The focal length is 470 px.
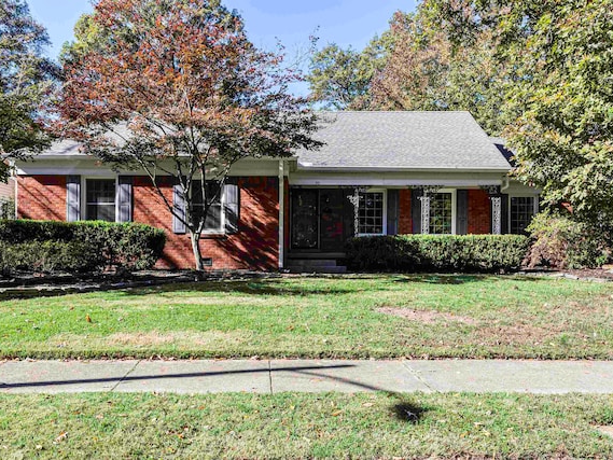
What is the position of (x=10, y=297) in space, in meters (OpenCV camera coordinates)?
(-5.09, 1.17, 7.84)

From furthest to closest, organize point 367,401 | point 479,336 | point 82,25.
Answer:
point 82,25 > point 479,336 > point 367,401

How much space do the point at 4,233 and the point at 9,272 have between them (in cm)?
96

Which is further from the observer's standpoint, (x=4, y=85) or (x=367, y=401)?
(x=4, y=85)

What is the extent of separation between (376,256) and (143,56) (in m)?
7.62

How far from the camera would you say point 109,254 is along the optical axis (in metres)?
11.4

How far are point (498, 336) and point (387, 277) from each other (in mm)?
5443

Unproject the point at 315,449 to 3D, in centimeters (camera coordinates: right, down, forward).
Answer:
(5, 133, 282)

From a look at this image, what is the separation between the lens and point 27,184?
12960 mm

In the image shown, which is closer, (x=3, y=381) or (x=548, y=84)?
(x=3, y=381)

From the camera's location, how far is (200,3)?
31.6ft

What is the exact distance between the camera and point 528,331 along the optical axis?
615 centimetres

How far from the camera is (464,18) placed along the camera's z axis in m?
12.7

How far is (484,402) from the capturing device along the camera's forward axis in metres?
3.65

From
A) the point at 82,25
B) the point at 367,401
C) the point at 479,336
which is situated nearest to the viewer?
the point at 367,401

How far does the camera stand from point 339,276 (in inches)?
448

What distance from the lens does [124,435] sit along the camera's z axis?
293cm

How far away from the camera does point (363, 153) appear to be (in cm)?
1482

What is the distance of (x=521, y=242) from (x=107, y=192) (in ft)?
38.8

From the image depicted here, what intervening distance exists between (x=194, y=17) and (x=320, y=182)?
6031 millimetres

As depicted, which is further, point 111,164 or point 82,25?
point 82,25

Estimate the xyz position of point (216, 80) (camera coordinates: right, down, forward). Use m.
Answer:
(-1.82, -3.01, 9.29)

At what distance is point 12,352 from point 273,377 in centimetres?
282
